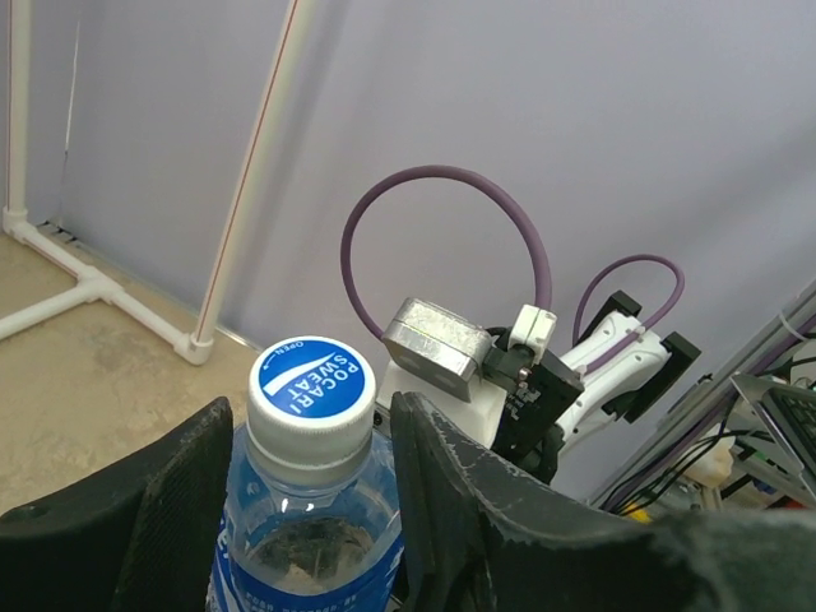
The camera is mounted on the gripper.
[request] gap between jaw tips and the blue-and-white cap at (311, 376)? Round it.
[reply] 3cm
